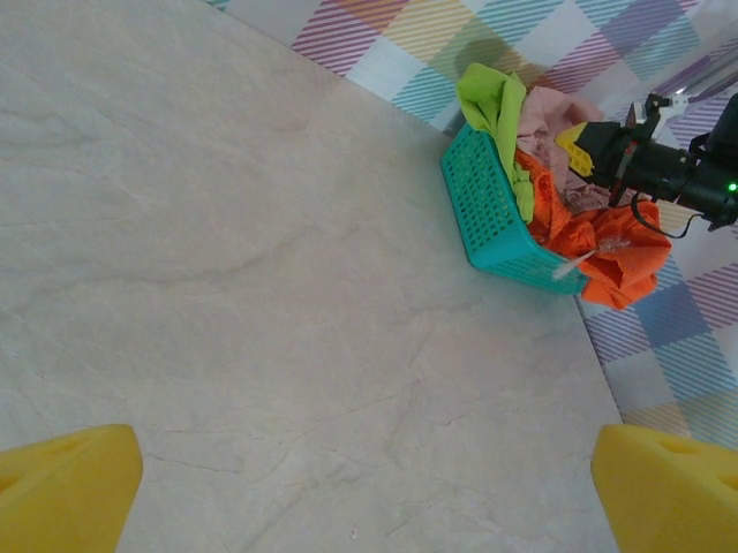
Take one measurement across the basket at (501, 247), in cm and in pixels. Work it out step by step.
True size: about 24.8 cm
Edges: (447, 151), (540, 288)
Apparent size = sqrt((540 - 447)^2 + (288 - 151)^2) = 166 px
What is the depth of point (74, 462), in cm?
7.4
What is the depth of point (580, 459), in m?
0.600
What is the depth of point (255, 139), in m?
0.451
